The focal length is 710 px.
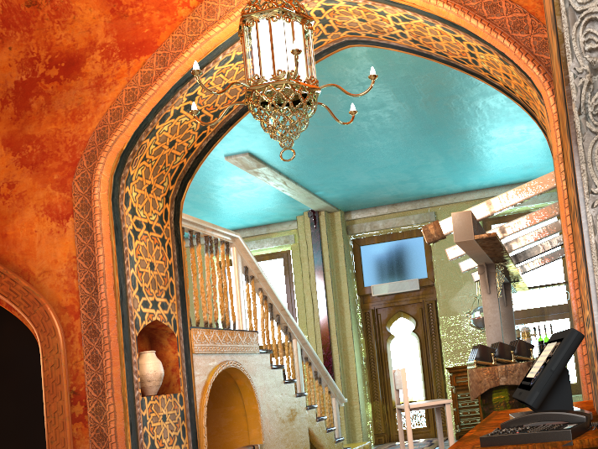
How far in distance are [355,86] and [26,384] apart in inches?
174

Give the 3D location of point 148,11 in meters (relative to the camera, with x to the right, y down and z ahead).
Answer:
(-1.19, -1.69, 6.40)

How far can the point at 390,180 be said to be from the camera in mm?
11887

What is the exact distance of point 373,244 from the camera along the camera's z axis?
13696 millimetres

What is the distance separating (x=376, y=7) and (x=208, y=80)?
5.11 ft

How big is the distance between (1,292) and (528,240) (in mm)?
5578

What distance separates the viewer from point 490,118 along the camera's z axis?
9307 mm

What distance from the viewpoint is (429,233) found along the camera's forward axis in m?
6.50

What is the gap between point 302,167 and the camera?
10.8 meters

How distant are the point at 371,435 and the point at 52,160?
857 cm

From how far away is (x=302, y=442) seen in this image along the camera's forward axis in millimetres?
9186

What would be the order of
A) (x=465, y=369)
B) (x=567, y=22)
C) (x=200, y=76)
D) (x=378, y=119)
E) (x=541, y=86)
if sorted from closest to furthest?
(x=567, y=22) → (x=541, y=86) → (x=200, y=76) → (x=378, y=119) → (x=465, y=369)

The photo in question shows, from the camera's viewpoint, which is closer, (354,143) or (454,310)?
(354,143)

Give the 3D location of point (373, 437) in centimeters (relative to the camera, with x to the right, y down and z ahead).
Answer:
(140, 398, 1306)

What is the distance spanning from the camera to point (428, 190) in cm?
1266

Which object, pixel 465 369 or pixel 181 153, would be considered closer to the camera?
pixel 181 153

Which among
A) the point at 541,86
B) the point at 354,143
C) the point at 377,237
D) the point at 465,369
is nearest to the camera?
the point at 541,86

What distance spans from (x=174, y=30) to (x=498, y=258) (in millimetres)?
3647

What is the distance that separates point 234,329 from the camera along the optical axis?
7968mm

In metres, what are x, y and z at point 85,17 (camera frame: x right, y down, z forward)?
(-1.72, -1.65, 6.57)

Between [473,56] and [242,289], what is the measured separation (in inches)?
154

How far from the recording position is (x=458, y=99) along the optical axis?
8.59m

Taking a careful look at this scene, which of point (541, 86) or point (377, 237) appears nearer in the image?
point (541, 86)
